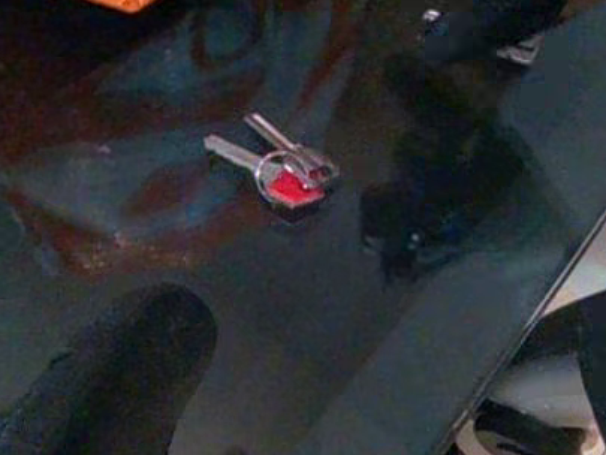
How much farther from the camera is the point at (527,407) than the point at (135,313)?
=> That's about 0.363 metres.
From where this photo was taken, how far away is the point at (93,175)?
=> 0.213 metres.
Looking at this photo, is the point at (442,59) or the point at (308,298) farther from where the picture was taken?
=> The more distant is the point at (442,59).
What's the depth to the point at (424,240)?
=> 0.212 metres from the camera.
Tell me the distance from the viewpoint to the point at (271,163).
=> Maybe 0.219 metres.
